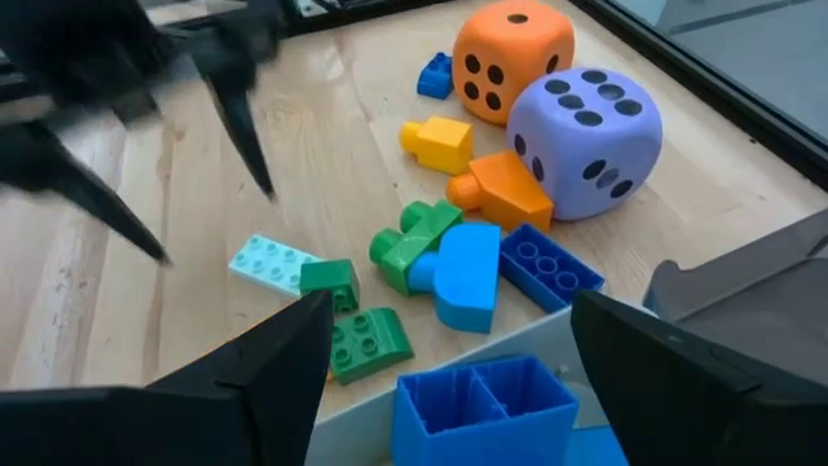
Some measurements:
Operator: A curtain is lowered over the photo from its top edge. Which of the lavender die at (585, 136) or the orange die at (514, 57) gets covered first?
Robot: the orange die
Operator: If the lavender die at (585, 136) were moved to the other side of the yellow block at (440, 137), which way would it travel in the picture, left or right?
Robot: left
Operator: Is it untrue that the lavender die at (585, 136) is not right of the yellow block at (440, 137)?
Robot: yes
Operator: If something moved straight from the lens to each object at the same pace, which trip, to the blue block at (483, 396) or the yellow block at (440, 137), would be quicker?
Robot: the blue block
